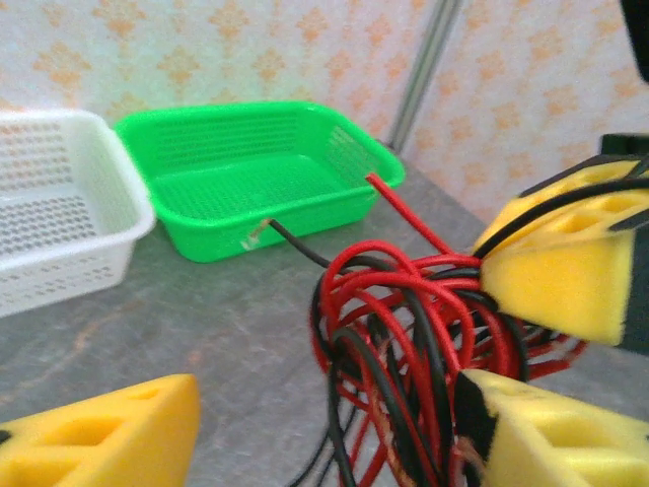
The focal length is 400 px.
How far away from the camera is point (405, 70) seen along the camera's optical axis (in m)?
0.81

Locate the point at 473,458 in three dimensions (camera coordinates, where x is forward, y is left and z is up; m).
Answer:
(0.082, -0.032, -0.044)

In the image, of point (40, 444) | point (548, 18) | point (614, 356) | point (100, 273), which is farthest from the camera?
point (548, 18)

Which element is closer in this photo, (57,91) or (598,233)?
(598,233)

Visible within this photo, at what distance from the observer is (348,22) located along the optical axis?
0.67 m

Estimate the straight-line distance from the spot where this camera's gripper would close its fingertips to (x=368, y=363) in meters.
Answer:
0.02

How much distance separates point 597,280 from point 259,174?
0.61 meters

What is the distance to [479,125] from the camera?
76.0cm

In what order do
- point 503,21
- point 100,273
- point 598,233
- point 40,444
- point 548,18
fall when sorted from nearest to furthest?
1. point 40,444
2. point 598,233
3. point 100,273
4. point 548,18
5. point 503,21

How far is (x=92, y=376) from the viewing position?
37.4cm

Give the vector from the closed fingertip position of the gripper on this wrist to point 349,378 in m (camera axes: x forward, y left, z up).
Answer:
(0.034, -0.008, -0.008)

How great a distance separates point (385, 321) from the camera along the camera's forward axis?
0.375ft

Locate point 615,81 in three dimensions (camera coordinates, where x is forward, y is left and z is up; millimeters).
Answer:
(574, -429, 236)

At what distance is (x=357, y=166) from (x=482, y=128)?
275 mm

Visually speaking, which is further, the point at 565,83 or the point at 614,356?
the point at 565,83

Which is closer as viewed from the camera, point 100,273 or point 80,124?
point 100,273

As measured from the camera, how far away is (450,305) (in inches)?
4.48

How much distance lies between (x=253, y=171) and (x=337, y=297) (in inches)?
22.93

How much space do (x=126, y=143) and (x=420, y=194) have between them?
0.50 meters

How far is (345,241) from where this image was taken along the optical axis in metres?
0.60

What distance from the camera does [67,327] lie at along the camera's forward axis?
1.327 feet

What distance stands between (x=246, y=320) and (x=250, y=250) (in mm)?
108

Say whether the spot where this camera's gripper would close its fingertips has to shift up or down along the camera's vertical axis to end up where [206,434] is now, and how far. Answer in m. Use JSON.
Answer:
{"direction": "down", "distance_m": 0.137}

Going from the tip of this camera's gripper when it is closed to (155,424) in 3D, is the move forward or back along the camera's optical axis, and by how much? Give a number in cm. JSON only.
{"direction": "back", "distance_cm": 2.0}

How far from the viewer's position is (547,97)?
0.65 m

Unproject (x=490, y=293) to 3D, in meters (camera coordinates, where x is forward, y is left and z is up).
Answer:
(0.125, -0.054, -0.016)

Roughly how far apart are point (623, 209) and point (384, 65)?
73.8 cm
